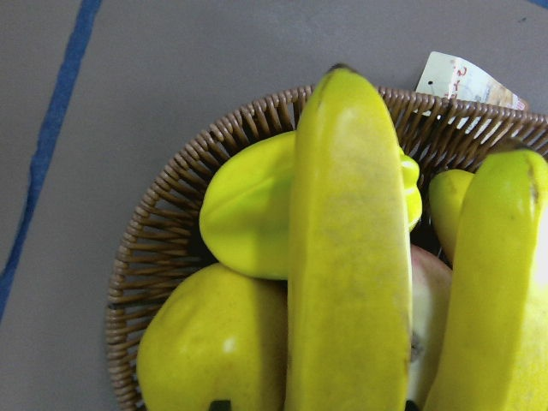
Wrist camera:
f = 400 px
What's the depth of point (x=189, y=390) in this frame, in inches? Reply in plain English.
Close to 6.0 in.

Distance of point (x=271, y=292) from the lens, in inches? Reply in plain English.
Estimated at 6.7 in.

Distance, point (x=271, y=292) to point (x=471, y=51), in inches? Reply in plain English.
About 7.6 in apart.

Guess how far point (x=68, y=210) is from the lens. In inches, please. Reply in plain English.
8.6 in.

Point (x=471, y=51) — depth, in inches? Reply in plain English.
9.5 in.

Give me the range from the camera to point (x=233, y=300). In inches, please. Reply in plain English.
I'd estimate 6.4 in.

Taking depth into account, what's the distance between point (x=233, y=300) and point (x=97, y=240), in inches? Reply in plain English.
Best guess: 4.0 in.

Determine whether point (x=434, y=292) is located at a distance greater than 2.6 in from the camera. Return a boolean.
true

